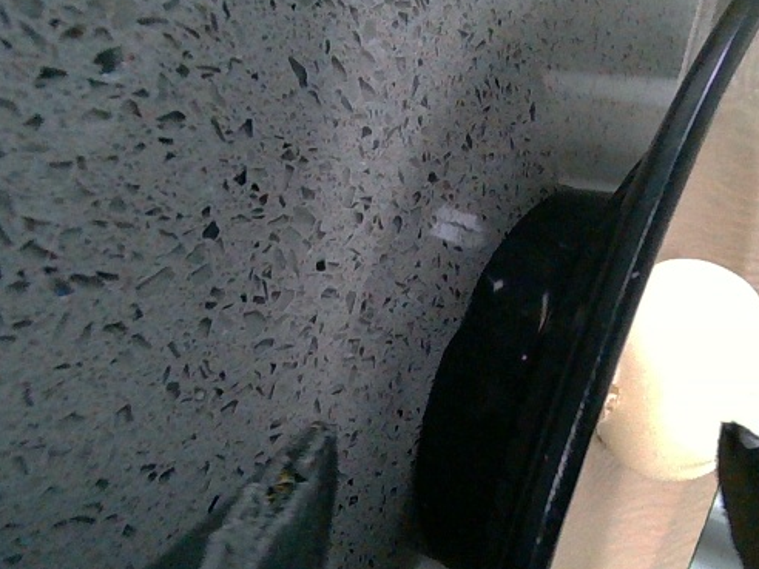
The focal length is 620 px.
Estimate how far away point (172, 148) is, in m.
0.07
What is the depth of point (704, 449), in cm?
14.3
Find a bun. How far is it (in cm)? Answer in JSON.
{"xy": [690, 373], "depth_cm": 13.9}
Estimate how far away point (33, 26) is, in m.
0.05
